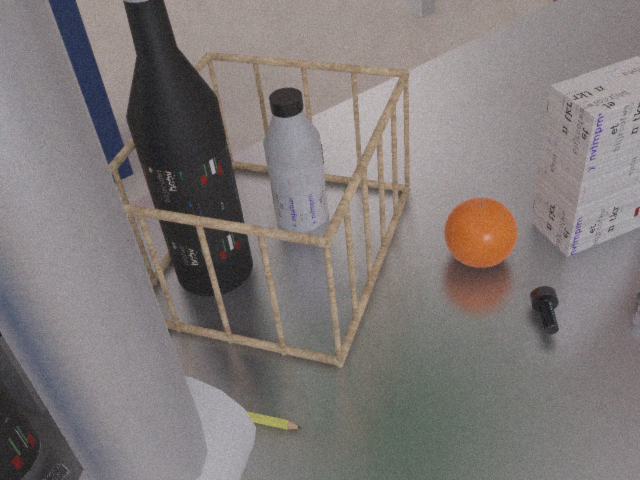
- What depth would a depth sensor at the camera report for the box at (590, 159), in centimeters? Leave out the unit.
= 61.2
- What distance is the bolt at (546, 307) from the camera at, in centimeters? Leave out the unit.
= 62.4
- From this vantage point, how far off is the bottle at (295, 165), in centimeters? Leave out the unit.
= 67.0
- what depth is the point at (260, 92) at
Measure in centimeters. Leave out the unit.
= 75.1
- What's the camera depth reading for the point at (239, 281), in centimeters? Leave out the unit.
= 69.6
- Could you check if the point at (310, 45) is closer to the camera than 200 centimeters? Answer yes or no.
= No
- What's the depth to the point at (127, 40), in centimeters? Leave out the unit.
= 299.0
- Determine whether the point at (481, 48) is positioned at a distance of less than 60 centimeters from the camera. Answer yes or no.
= No
